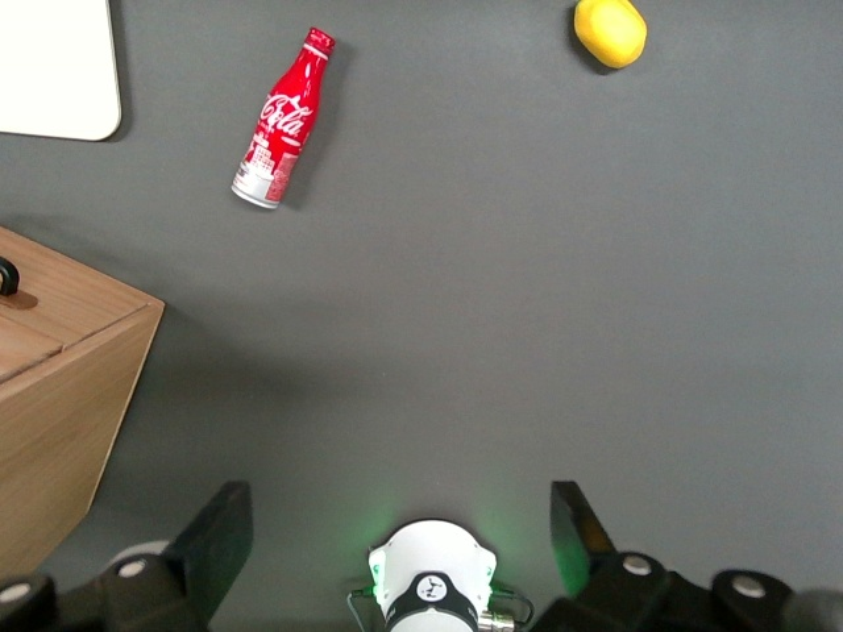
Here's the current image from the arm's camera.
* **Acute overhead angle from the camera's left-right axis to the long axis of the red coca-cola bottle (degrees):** 61
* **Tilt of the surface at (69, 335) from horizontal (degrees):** 88
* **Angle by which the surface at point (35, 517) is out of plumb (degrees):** 0
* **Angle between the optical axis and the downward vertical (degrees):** 19
